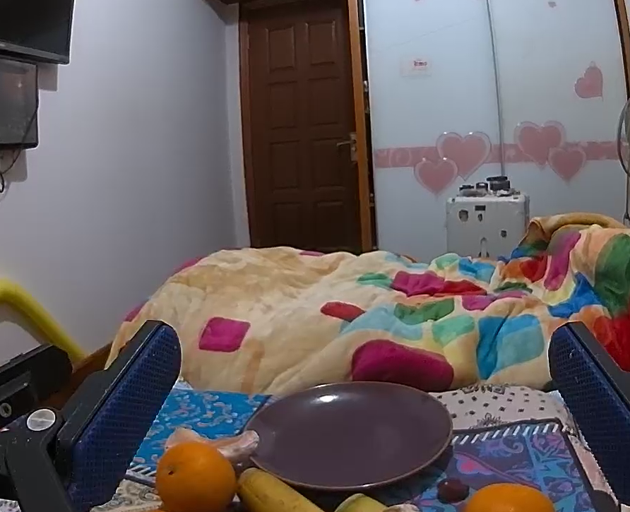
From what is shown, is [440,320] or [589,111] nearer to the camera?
[440,320]

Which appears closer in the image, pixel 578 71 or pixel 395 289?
pixel 395 289

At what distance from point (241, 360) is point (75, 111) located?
1.358 meters

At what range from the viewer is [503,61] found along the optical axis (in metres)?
1.927

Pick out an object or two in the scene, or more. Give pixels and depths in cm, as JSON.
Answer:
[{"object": "banana", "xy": [293, 509], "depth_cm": 26.6}, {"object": "empty purple plate", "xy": [348, 435], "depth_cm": 40.5}, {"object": "small dark fruit", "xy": [450, 490], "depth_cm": 29.6}]

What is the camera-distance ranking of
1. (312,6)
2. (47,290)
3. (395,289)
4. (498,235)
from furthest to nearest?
1. (312,6)
2. (498,235)
3. (47,290)
4. (395,289)

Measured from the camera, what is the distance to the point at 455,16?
1.942 metres

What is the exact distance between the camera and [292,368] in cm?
70.0

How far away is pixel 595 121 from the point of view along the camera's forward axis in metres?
1.856

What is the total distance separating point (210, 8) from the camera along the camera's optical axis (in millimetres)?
2552

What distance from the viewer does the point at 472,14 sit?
1.914m

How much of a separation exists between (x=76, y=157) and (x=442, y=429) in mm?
1665

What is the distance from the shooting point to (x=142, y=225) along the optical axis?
6.584ft

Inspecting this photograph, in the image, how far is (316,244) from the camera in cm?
298.7

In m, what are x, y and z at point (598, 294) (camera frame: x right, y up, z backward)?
(0.543, -0.090, -0.718)

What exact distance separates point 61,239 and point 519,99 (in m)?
2.195

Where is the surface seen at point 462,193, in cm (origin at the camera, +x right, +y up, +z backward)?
(66.6, 27.9, -189.1)

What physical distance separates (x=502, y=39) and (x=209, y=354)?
2062 mm
